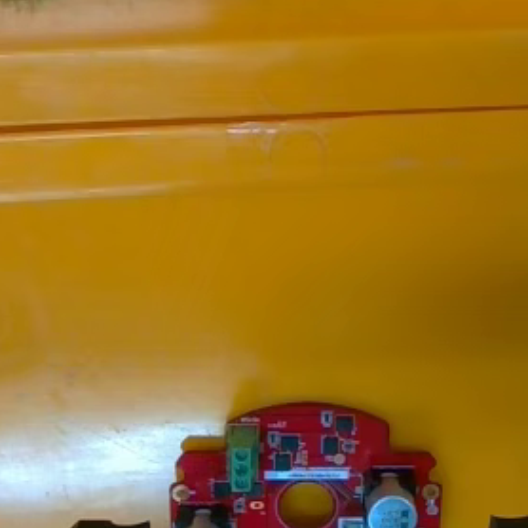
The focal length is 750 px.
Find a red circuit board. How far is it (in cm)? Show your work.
Location: (306, 521)
Opposite edges: (171, 523), (439, 523)
Size in the image = 439 − 171 = 268 px
Real size ≈ 9.1 cm
Distance = focal length × real size ÷ size in the image = 750 × 9.1 ÷ 268 = 25.5 cm
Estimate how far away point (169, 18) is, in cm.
17.6
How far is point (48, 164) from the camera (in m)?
0.149
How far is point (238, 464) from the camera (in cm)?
23.6
